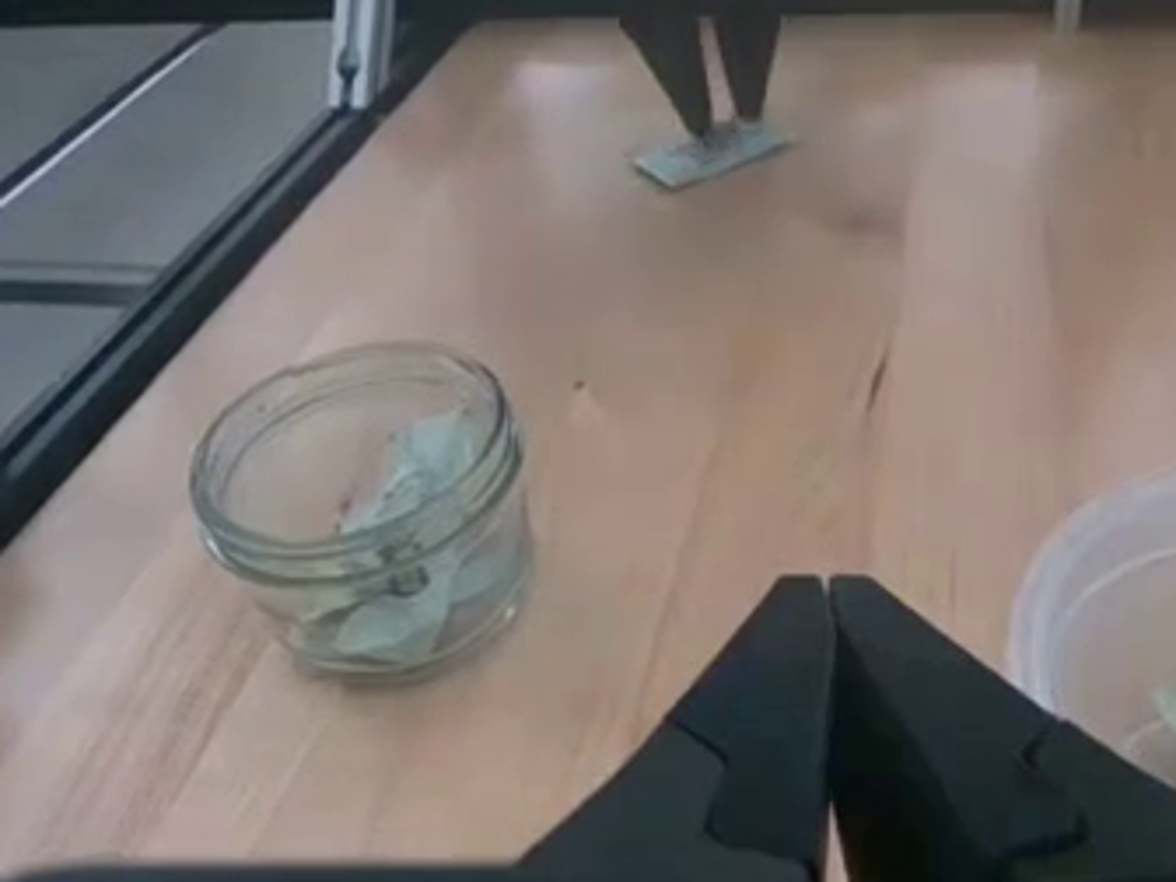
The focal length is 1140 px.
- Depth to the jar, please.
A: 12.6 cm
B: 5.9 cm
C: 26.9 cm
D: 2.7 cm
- C
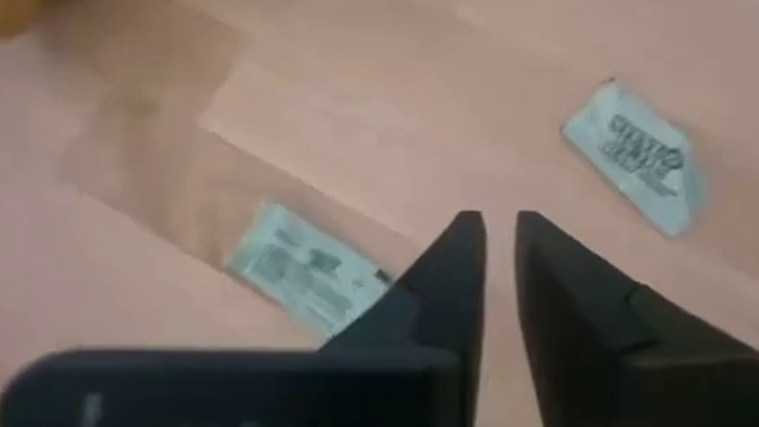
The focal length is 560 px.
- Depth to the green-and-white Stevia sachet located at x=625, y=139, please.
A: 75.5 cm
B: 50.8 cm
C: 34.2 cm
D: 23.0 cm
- D
